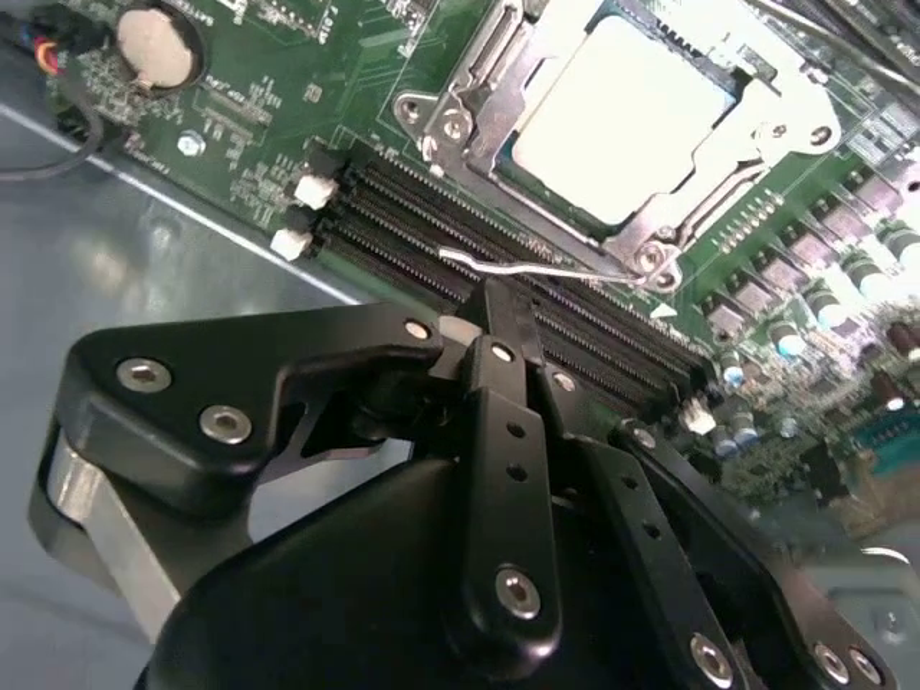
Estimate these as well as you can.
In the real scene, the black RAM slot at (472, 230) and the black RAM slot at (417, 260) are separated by 0.9 inches, point to point.
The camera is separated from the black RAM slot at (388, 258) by 7.5 inches.
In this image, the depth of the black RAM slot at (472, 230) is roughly 7.1 inches.
